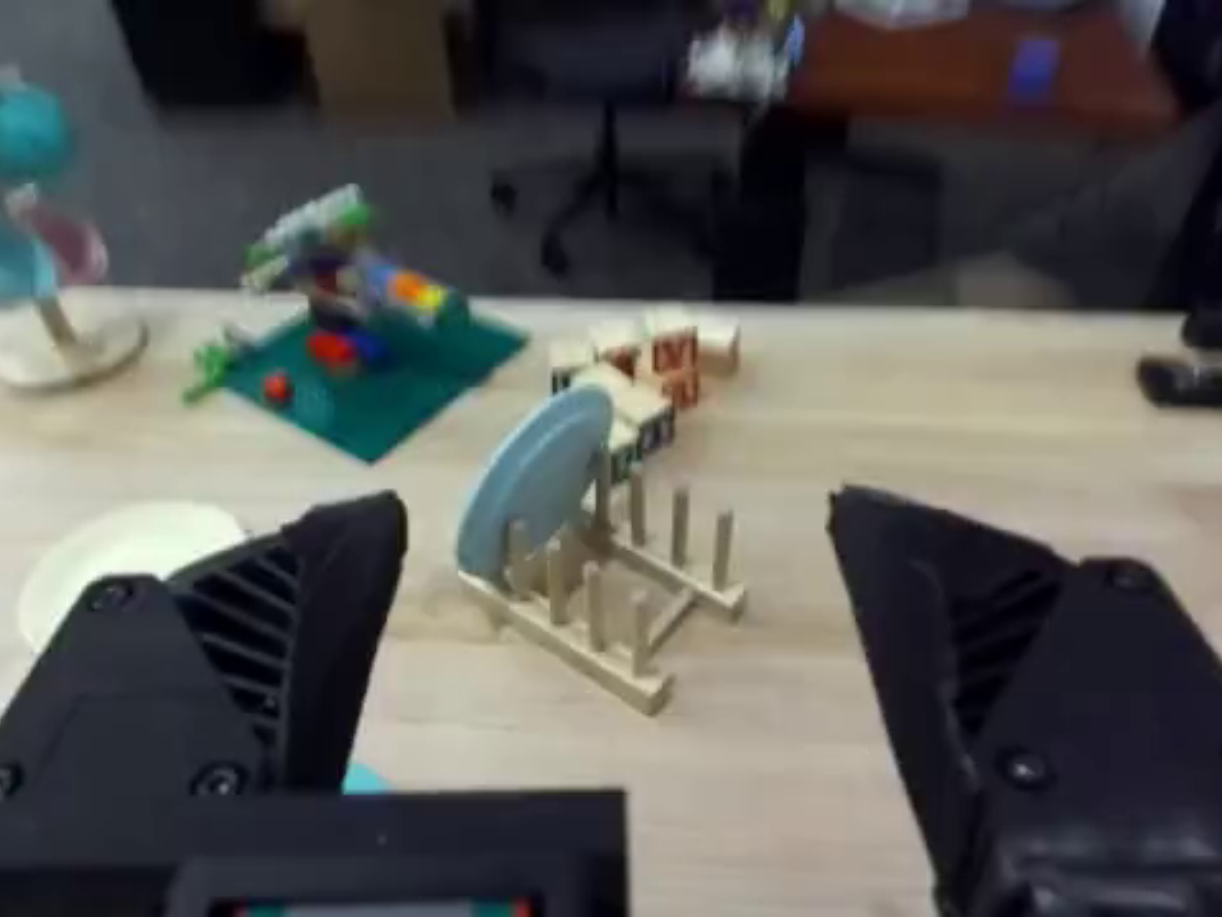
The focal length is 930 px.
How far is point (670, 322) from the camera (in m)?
0.584
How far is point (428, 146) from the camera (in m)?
2.945
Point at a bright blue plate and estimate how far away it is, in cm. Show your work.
Location: (535, 480)
Edge pixels: (485, 576), (586, 387)
Span in the image = sqrt((586 - 485)^2 + (576 - 387)^2) = 214 px
Real span ≈ 10.3 cm
Distance = focal length * real span / span in the image = 930 * 10.3 / 214 = 44.8 cm
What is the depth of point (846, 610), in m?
0.481
